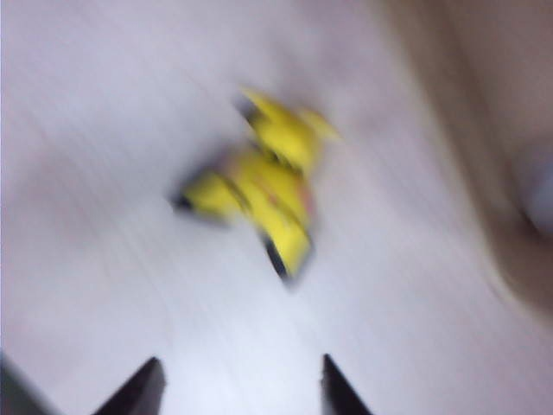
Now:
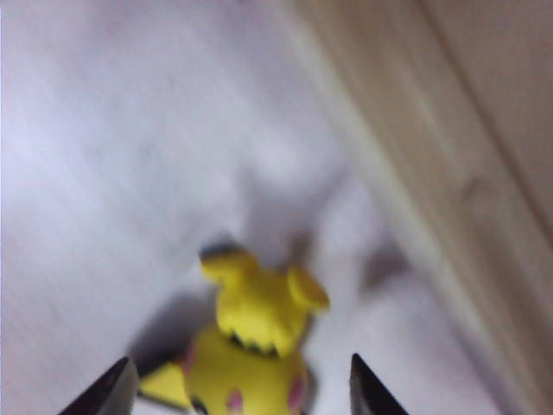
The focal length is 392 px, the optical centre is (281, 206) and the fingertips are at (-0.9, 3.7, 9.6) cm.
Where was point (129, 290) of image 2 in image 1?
[180, 130]
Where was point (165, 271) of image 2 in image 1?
[210, 117]
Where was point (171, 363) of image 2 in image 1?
[213, 172]
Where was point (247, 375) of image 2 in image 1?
[279, 181]
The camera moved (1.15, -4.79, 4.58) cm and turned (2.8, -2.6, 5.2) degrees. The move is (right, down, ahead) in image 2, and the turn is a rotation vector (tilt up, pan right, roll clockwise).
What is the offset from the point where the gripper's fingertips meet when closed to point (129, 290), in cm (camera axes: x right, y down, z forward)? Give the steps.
Match in image 1: (180, 130)
Lens distortion: small
With the camera's turn undone = (180, 130) rotated by (-2.8, 2.6, -5.2) degrees = (194, 159)
Parallax in y = 159 − 290 = -131 px
Pixels from centre = 159 − 206 = -47 px
Depth = (focal length × move down − pixels from centre × move ahead) / parallax = (392 × (-4.79) − (-47) × 4.58) / (-131) = (-1877.68 − (-215.26)) / (-131) = -1662.42 / (-131) = 12.7 cm
Right of the camera = (x − centre x) × depth / focal length = (129 − 281) × 12.7 / 392 = -4.9 cm
Down from the camera = (y − centre y) × depth / focal length = (290 − 206) × 12.7 / 392 = 2.7 cm
Offset = (right, down, depth) − fingertips = (-4.9, 2.7, 12.7) − (-0.9, 3.7, 9.6) = (-4.0, -1.0, 3.1) cm
Is that point where the fingertips would close? no
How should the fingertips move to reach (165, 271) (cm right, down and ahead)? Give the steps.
Match in image 1: (210, 117)
Lens distortion: small
With the camera's turn undone = (210, 117) rotated by (-2.8, 2.6, -5.2) degrees = (222, 143)
Parallax in y = 143 − 271 = -128 px
Pixels from centre = 143 − 206 = -63 px
Depth = (focal length × move down − pixels from centre × move ahead) / parallax = (392 × (-4.79) − (-63) × 4.58) / (-128) = (-1877.68 − (-288.54)) / (-128) = -1589.14 / (-128) = 12.4 cm
Right of the camera = (x − centre x) × depth / focal length = (165 − 281) × 12.4 / 392 = -3.7 cm
Down from the camera = (y − centre y) × depth / focal length = (271 − 206) × 12.4 / 392 = 2.1 cm
Offset = (right, down, depth) − fingertips = (-3.7, 2.1, 12.4) − (-0.9, 3.7, 9.6) = (-2.8, -1.6, 2.8) cm
Is that point where the fingertips would close? no
